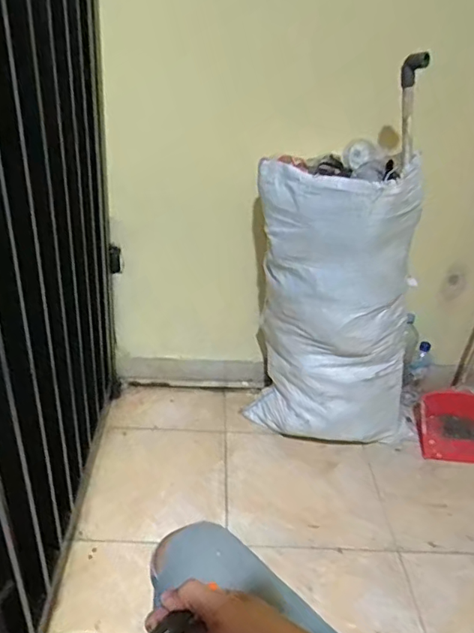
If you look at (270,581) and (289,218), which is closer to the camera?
(270,581)

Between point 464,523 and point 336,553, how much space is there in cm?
39.5

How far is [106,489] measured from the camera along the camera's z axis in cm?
126.6

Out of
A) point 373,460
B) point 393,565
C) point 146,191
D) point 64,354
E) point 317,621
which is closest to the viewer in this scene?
point 317,621

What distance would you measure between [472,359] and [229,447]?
0.84 meters

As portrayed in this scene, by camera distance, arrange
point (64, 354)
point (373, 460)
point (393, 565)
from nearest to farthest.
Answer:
point (64, 354)
point (393, 565)
point (373, 460)

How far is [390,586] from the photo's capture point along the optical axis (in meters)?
1.12

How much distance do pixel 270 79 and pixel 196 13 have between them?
0.26 metres

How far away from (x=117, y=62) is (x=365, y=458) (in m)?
1.30

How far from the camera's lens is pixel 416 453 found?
1.52 m

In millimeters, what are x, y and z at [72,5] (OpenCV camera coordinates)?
(-292, -543, 1002)

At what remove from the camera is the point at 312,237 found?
1179 mm

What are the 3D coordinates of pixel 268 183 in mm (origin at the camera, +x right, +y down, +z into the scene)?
(71, -295, 1239)

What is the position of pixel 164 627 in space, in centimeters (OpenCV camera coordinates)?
(-5.0, 21.6, 34.5)

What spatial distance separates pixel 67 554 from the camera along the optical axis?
1.11 meters

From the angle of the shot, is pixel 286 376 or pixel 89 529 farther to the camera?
pixel 286 376

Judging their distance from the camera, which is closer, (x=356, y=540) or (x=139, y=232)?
(x=356, y=540)

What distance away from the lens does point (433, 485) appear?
1.42 metres

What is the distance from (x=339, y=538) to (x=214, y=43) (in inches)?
53.11

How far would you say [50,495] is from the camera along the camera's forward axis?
950mm

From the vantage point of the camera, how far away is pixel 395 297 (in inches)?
51.43

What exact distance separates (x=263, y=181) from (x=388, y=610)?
0.99 metres

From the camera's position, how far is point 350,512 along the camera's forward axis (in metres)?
1.33
